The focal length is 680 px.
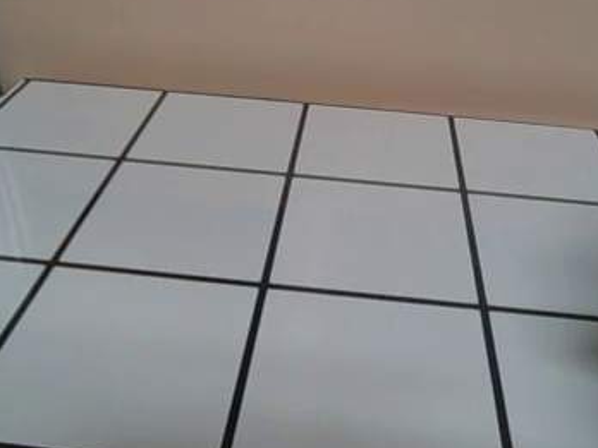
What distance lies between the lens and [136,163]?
1.305 ft

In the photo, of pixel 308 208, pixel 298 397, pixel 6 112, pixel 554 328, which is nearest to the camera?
pixel 298 397

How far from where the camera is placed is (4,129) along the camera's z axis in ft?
1.402

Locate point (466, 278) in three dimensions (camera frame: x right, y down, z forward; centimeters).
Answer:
(8.0, 2.6, 32.2)

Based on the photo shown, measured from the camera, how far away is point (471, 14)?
1.482 feet

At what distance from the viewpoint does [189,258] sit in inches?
12.86

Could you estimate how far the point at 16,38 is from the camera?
19.29 inches

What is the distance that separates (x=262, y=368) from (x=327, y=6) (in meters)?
0.280

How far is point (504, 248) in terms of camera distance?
13.53 inches

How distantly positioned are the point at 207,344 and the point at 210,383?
0.022 meters

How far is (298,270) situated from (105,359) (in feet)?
0.320

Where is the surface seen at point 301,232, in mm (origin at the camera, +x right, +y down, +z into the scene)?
(1, 4, 348)

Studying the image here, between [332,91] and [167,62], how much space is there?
12.0 centimetres

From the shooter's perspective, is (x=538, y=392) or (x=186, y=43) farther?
(x=186, y=43)

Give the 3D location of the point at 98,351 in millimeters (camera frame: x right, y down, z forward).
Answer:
(-80, 51, 274)

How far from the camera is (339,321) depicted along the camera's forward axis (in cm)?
29.4

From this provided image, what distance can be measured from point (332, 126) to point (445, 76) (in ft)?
0.309

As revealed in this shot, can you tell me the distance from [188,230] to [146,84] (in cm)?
19.4

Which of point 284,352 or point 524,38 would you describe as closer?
point 284,352

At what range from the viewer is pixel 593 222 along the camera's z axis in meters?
0.367

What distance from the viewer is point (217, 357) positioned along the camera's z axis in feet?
0.898

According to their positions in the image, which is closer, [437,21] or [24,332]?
[24,332]

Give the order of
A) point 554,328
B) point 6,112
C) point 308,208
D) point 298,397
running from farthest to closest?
point 6,112, point 308,208, point 554,328, point 298,397
